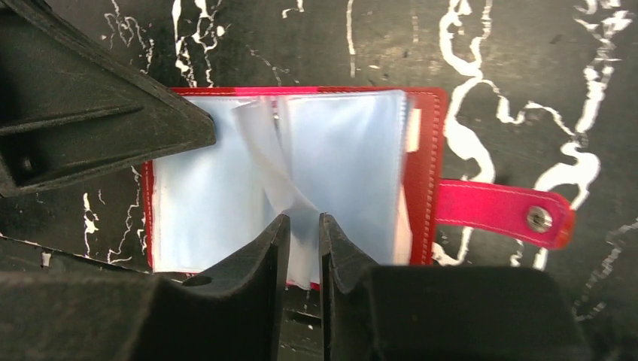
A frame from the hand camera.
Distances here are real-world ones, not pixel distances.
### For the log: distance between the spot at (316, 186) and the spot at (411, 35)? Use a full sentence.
A straight line from the spot at (316, 186) to the spot at (411, 35) would be 81 millimetres long.

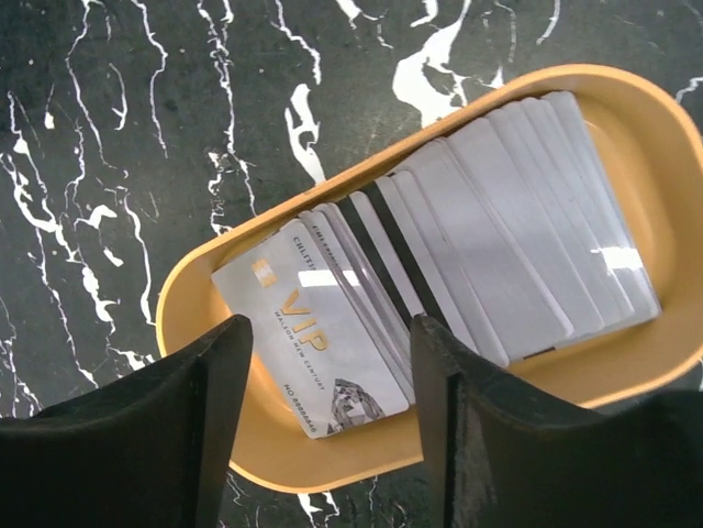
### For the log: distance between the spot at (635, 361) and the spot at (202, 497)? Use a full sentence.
A straight line from the spot at (635, 361) to the spot at (202, 497) would be 138 millimetres long.

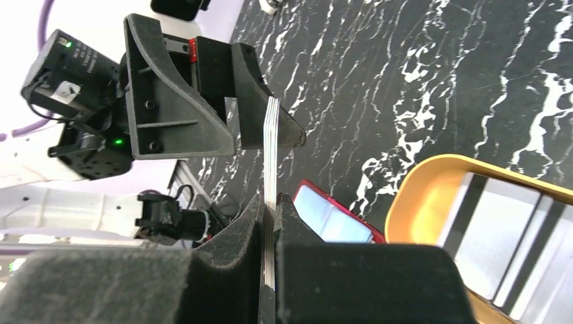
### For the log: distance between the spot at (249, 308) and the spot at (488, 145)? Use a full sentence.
A straight line from the spot at (249, 308) to the spot at (488, 145) would be 262 millimetres long.

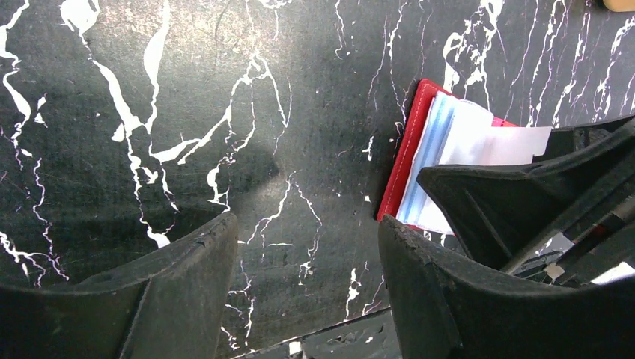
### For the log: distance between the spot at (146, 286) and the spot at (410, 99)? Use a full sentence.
A straight line from the spot at (146, 286) to the spot at (410, 99) would be 198 millimetres long.

